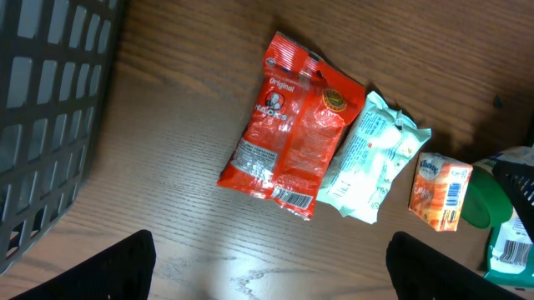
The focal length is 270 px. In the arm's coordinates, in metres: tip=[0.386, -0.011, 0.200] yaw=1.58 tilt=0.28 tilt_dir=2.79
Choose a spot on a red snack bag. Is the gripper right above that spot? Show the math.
Red snack bag: at (310, 101)
Where the gripper would land: (249, 149)
Error right in the picture ≈ 0.058 m
Error up in the picture ≈ 0.048 m
Picture right, in the arm's axes = (cos(yaw), sin(yaw)) = (cos(1.58), sin(1.58)) = (-0.009, 1.000)
Picture up, in the arm's axes = (-sin(yaw), cos(yaw)) = (-1.000, -0.009)
Move = error right × picture right + error up × picture up = 0.058 × (-0.009, 1.000) + 0.048 × (-1.000, -0.009) = (-0.049, 0.058) m
Goal = tip + move = (0.386, -0.011) + (-0.049, 0.058) = (0.337, 0.047) m
Length of the move = √((-0.049)² + 0.058²) = 0.076 m
Lined up (within 0.02 m)? 0.076 ≥ 0.02, so no
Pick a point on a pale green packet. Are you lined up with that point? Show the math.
Pale green packet: at (385, 142)
Where the gripper would land: (249, 149)
Error right in the picture ≈ 0.142 m
Error up in the picture ≈ 0.008 m
Picture right, in the arm's axes = (cos(yaw), sin(yaw)) = (cos(1.58), sin(1.58)) = (-0.009, 1.000)
Picture up, in the arm's axes = (-sin(yaw), cos(yaw)) = (-1.000, -0.009)
Move = error right × picture right + error up × picture up = 0.142 × (-0.009, 1.000) + 0.008 × (-1.000, -0.009) = (-0.009, 0.142) m
Goal = tip + move = (0.386, -0.011) + (-0.009, 0.142) = (0.377, 0.131) m
Length of the move = √((-0.009)² + 0.142²) = 0.142 m
Lined up (within 0.02 m)? 0.142 ≥ 0.02, so no
